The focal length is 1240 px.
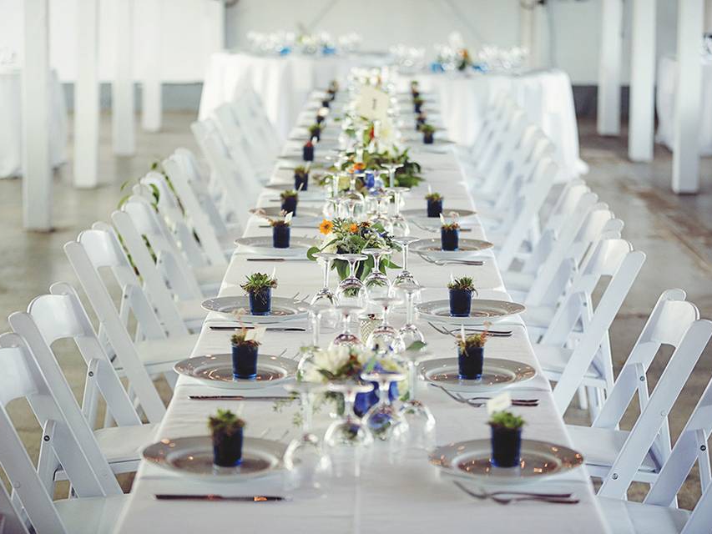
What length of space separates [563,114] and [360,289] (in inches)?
402

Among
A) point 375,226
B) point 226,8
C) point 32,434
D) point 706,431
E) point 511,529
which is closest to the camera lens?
point 511,529

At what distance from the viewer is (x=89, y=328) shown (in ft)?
12.5

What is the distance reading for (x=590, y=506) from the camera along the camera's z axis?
93.7 inches

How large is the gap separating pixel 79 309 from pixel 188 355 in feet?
3.00

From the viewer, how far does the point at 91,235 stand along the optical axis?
447 centimetres

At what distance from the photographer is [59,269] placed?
840 centimetres

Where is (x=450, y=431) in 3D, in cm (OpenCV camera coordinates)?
(21, 37, 280)

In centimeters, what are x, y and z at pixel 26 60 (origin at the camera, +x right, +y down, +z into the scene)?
(-245, -154, 922)

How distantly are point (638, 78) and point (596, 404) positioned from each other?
9.76 m

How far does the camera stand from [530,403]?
3.01 m

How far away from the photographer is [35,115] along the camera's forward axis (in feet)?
31.0

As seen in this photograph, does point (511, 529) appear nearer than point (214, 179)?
Yes

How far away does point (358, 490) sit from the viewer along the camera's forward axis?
7.97 ft

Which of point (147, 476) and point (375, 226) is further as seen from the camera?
point (375, 226)

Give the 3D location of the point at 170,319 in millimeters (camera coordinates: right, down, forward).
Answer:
(-741, 212, 4956)

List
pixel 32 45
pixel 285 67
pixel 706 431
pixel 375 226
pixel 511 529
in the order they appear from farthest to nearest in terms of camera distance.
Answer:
pixel 285 67 → pixel 32 45 → pixel 375 226 → pixel 706 431 → pixel 511 529

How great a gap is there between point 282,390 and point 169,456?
22.9 inches

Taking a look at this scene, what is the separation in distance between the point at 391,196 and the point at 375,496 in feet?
9.80

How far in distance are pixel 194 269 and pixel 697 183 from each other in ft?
24.5

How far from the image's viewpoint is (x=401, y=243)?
4.03 m

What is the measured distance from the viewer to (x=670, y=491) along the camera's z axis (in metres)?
3.31

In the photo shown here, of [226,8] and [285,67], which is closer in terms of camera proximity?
[285,67]
